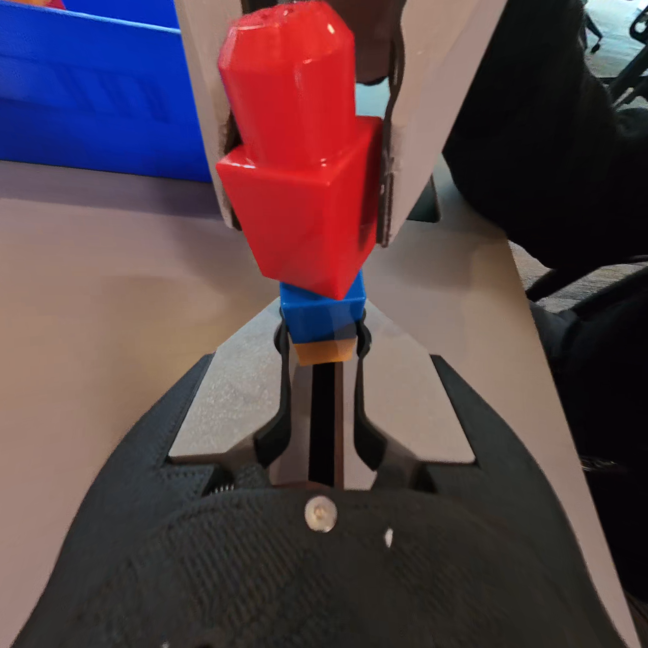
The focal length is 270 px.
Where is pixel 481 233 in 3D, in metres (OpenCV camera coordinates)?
(0.148, -0.085, 0.256)

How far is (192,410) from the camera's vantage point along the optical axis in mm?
74

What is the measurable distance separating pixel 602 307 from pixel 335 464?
21.93 inches

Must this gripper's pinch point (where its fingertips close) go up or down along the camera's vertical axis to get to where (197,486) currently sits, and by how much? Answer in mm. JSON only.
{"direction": "down", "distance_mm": 49}

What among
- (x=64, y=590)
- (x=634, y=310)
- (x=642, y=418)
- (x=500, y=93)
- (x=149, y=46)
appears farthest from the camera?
(x=634, y=310)

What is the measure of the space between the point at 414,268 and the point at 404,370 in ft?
0.531

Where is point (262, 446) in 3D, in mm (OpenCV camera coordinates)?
(-16, 31, 69)

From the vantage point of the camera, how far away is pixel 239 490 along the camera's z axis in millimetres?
54

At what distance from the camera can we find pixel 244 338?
10.1 cm

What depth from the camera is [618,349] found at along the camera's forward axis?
0.964 feet

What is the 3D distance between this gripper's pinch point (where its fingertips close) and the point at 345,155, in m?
0.097

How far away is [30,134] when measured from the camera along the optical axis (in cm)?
19.7

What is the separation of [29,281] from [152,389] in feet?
0.382

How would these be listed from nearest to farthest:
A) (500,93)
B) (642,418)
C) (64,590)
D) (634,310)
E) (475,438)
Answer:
(64,590)
(475,438)
(500,93)
(642,418)
(634,310)

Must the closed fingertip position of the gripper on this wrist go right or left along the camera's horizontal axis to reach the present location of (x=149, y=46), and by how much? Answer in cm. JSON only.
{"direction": "left", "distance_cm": 9.5}

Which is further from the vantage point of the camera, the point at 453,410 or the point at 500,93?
the point at 500,93

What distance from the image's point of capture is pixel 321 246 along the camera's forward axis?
6.9 centimetres

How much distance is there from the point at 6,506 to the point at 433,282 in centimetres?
29.0

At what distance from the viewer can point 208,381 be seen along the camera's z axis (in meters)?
0.082

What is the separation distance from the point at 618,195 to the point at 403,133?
0.290 metres

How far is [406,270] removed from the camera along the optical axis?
8.91 inches

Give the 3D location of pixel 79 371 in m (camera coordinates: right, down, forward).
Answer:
(-0.147, 0.028, 0.163)

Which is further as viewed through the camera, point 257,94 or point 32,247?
point 32,247

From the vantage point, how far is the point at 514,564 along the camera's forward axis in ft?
0.144

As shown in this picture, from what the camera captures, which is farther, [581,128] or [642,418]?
[642,418]

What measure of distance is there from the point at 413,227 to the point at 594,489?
324 millimetres

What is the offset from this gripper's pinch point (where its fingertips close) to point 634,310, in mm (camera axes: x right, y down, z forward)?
(340, 0, 145)
